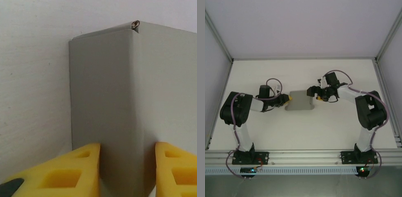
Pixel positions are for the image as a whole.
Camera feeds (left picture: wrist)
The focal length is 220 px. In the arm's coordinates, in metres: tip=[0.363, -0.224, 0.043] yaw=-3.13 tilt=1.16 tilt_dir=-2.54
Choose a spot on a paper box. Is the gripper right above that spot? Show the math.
Paper box: pixel (192, 97)
Where the gripper would land: (71, 147)
Offset right in the picture: about 0.029 m
Offset up in the picture: about 0.024 m
Picture right, in the arm's axes = (cos(yaw), sin(yaw)) = (cos(-3.13), sin(-3.13)) = (-1.000, -0.012)
Picture up, in the arm's axes = (-sin(yaw), cos(yaw)) = (0.012, -1.000)
Move = offset right * picture right + offset up * picture up = 0.029 * (-1.000, -0.012) + 0.024 * (0.012, -1.000) = (-0.029, -0.024) m
Target = tip + move = (0.363, -0.224) + (-0.029, -0.024) = (0.334, -0.248) m
Length of the move = sqrt((-0.029)^2 + (-0.024)^2) = 0.038 m
Lined up (within 0.02 m)? 0.038 >= 0.02, so no
